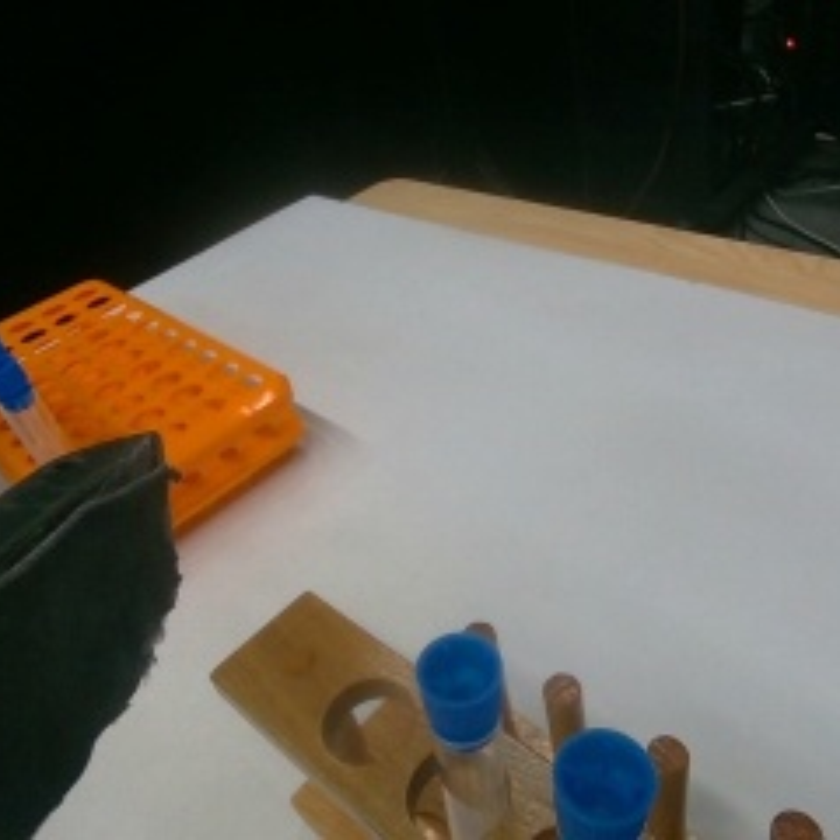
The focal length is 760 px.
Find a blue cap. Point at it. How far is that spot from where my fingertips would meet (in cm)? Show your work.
Where the fingertips would meet: pixel (524, 463), depth ~ 11.2 cm
Blue cap: pixel (456, 673), depth ~ 14.5 cm
Forward = object depth - fingertip depth = 14.5 - 11.2 = 3.3 cm
Right of the fingertips ~ -1.0 cm
Down from the fingertips ~ 4.2 cm
Total distance = sqrt(forward**2 + right**2 + down**2) = sqrt(3.3**2 + (-1.0)**2 + 4.2**2) = 5.4 cm
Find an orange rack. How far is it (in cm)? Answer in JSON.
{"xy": [134, 376], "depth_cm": 41.4}
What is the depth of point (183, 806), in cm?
26.2
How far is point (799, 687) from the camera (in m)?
0.26
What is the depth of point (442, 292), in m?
0.52
